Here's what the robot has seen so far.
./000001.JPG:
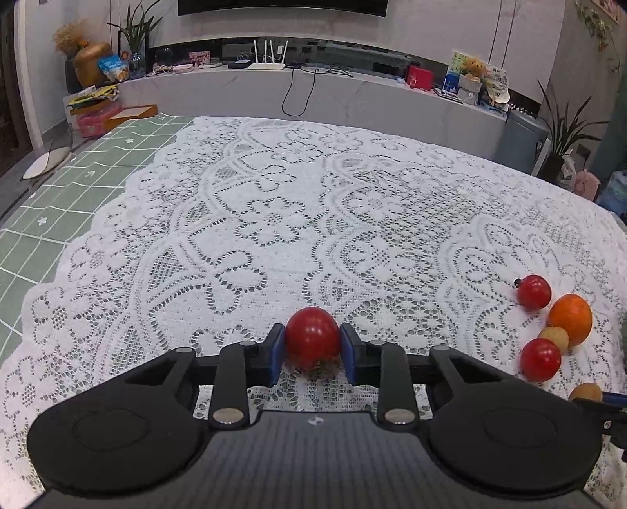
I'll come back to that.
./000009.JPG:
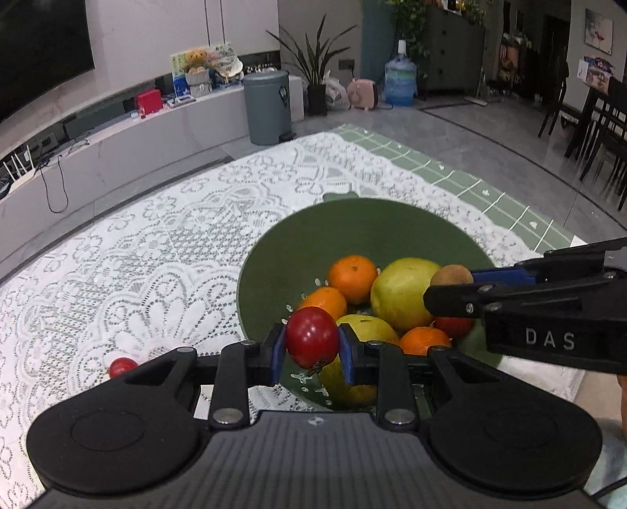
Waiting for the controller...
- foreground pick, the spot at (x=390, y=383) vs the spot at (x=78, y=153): The spot at (x=390, y=383)
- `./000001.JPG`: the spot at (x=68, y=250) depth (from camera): 199 millimeters
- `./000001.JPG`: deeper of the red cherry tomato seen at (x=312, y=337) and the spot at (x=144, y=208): The spot at (x=144, y=208)
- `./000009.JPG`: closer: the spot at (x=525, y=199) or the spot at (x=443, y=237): The spot at (x=443, y=237)
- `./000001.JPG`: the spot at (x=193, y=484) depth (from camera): 38 millimeters
